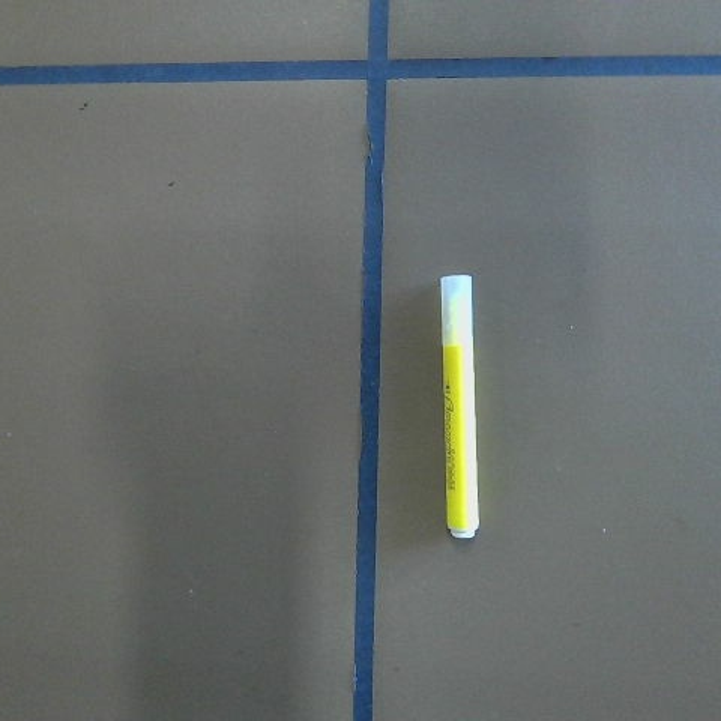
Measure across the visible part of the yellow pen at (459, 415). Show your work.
True span: about 13.2 cm
Opposite edges: (455, 275), (463, 538)
Span in pixels = sqrt((463 - 455)^2 + (538 - 275)^2) = 263 px
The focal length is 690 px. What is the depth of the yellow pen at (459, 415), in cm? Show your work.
Depth = focal length * true span / span in pixels = 690 * 13.2 / 263 = 34.6 cm
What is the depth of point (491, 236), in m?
0.361
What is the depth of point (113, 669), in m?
0.375
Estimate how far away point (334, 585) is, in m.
0.366
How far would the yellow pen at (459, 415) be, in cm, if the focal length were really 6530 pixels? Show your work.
Depth = focal length * true span / span in pixels = 6530 * 13.2 / 263 = 327.7 cm
